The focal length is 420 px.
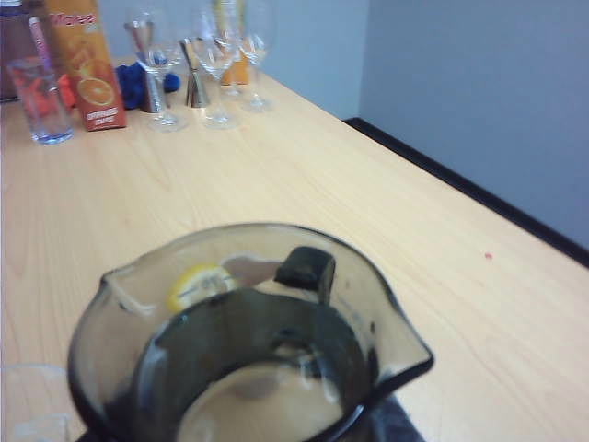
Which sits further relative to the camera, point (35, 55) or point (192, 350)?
point (35, 55)

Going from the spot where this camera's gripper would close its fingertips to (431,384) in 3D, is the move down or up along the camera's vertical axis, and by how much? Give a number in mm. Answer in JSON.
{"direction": "down", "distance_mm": 110}

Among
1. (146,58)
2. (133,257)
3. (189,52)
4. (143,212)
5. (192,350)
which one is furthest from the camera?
(189,52)

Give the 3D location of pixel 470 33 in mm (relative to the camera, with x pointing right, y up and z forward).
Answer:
(697, 759, 1716)

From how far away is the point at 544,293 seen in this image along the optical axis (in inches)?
18.51

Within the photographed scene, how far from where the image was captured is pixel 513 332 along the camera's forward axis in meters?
0.424

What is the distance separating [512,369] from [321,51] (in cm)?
208.3

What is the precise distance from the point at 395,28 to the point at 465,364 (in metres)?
2.044

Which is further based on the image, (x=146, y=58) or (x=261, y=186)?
(x=146, y=58)

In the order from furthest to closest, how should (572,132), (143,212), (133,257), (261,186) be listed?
1. (572,132)
2. (261,186)
3. (143,212)
4. (133,257)

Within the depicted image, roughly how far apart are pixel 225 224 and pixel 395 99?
1902 millimetres

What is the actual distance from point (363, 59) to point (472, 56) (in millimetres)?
771

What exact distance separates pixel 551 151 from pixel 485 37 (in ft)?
1.705

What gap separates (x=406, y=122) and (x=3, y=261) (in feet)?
6.651

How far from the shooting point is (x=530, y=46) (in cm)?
150.9

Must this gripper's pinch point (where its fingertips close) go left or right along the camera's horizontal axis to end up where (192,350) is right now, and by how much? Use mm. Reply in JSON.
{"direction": "left", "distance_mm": 18}

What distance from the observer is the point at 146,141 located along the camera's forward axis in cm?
75.0

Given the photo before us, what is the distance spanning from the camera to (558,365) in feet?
1.297

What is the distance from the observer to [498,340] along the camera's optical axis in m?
0.416

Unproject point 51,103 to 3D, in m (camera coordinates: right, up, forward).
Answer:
(-0.411, 0.192, 0.697)

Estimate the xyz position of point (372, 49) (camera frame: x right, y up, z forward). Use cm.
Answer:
(39.6, 93.1, 229.6)

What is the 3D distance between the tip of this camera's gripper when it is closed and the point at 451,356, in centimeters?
35.1

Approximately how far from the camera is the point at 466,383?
1.237 ft

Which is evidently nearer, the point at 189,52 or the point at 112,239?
the point at 112,239

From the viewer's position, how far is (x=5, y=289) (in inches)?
17.91

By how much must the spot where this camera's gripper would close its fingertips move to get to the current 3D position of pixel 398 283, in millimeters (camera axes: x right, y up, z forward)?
(121, -35, 380)

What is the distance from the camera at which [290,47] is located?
6.863ft
